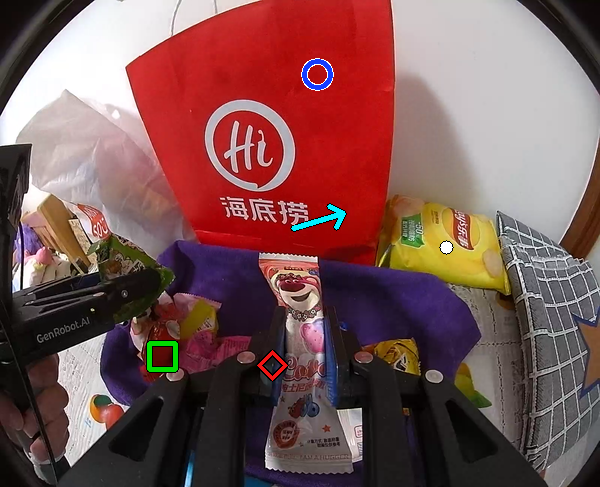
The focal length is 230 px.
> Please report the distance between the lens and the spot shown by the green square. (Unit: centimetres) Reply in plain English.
The spot shown by the green square sits 15 cm from the camera.
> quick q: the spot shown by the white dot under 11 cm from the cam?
nope
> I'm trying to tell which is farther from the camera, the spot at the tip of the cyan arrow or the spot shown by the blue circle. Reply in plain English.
Between the spot at the tip of the cyan arrow and the spot shown by the blue circle, the object deeper in the scene is the spot at the tip of the cyan arrow.
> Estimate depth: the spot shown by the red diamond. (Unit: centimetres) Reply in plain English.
The depth of the spot shown by the red diamond is 7 cm.
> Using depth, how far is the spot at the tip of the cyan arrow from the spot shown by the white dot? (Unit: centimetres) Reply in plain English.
The vector from the spot at the tip of the cyan arrow to the spot shown by the white dot has a length of 13 cm.
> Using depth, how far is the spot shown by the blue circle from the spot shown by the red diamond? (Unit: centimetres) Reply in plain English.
A straight line from the spot shown by the blue circle to the spot shown by the red diamond would be 16 cm long.
